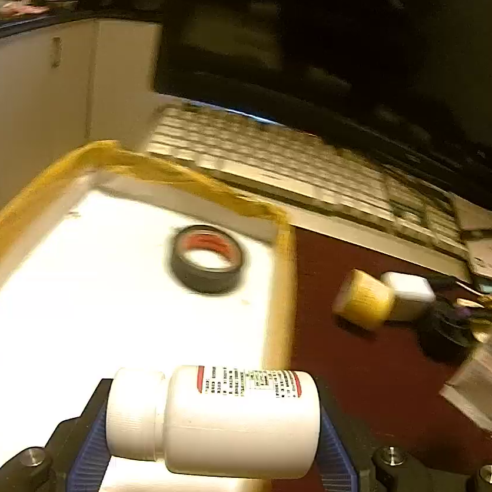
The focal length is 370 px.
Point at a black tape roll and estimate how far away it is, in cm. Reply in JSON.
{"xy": [198, 278], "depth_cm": 25.1}
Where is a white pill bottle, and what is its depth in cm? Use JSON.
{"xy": [214, 421], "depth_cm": 9.6}
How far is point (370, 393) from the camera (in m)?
0.235
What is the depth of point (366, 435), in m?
0.085
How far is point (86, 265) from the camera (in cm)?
24.5
